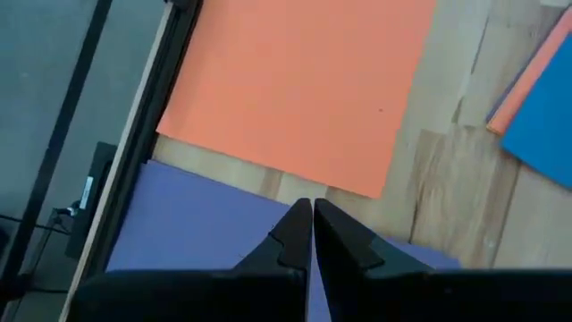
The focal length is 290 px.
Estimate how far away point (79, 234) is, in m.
0.531
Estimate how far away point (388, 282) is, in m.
0.048
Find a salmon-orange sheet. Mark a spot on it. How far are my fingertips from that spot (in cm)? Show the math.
Where the fingertips would meet: pixel (315, 214), depth ≈ 11.0 cm
Salmon-orange sheet: pixel (289, 101), depth ≈ 28.4 cm
Ahead = object depth - fingertip depth = 28.4 - 11.0 = 17.4 cm
Right of the fingertips ≈ -0.9 cm
Down from the fingertips ≈ -8.0 cm
Distance = sqrt(ahead^2 + right^2 + down^2) = sqrt(17.4^2 + (-0.9)^2 + (-8.0)^2) = 19.2 cm
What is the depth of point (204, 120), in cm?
29.8
